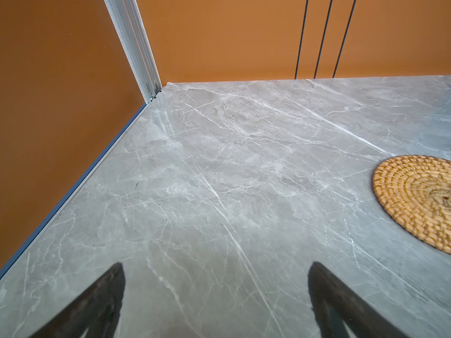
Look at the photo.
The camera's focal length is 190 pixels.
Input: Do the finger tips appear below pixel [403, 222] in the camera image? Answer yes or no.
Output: Yes.
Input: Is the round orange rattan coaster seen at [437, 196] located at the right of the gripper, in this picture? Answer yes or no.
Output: Yes.
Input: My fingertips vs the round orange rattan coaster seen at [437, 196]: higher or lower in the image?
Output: Lower.
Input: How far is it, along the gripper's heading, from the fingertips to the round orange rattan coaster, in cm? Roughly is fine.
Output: 8 cm.
